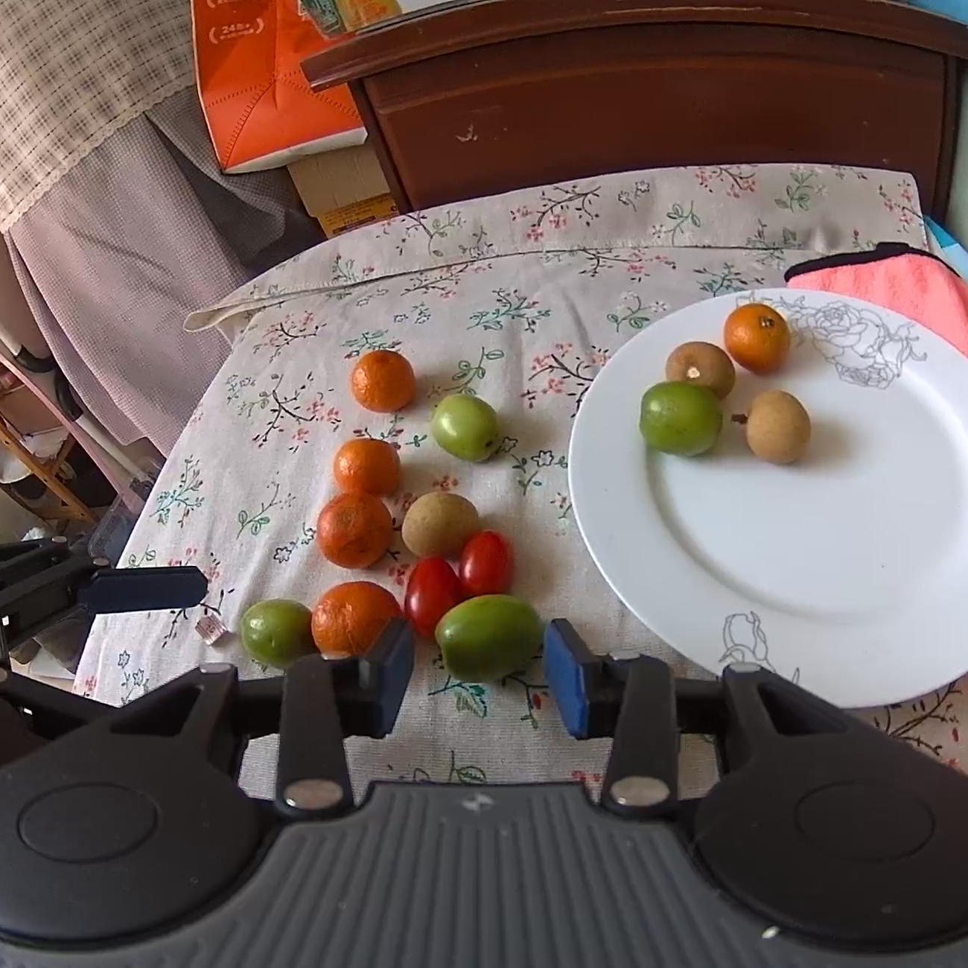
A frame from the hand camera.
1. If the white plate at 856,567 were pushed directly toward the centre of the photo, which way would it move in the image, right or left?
Left.
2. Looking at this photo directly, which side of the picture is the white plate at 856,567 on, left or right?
Right.
